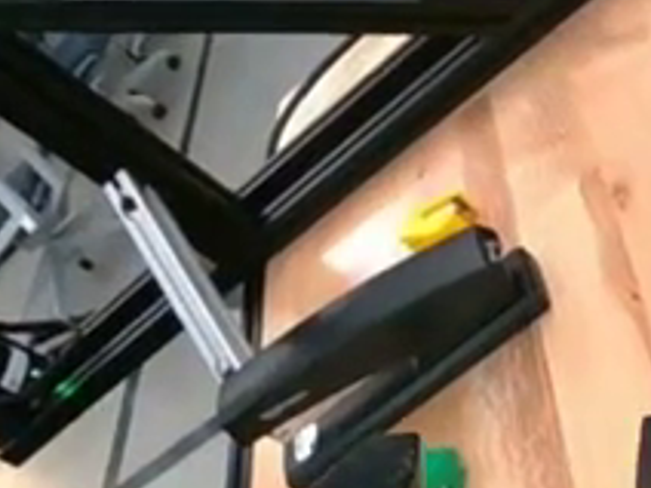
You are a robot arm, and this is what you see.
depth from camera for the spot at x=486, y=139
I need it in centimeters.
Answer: That's 52.4 cm.
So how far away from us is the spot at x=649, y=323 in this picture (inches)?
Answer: Maybe 14.2 in.
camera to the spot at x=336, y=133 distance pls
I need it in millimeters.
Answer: I'd estimate 632 mm.
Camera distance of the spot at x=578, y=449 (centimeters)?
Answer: Its depth is about 35.2 cm.
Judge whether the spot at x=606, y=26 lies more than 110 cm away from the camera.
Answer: No
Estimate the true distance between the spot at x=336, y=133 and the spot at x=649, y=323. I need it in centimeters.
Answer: 30.9 cm
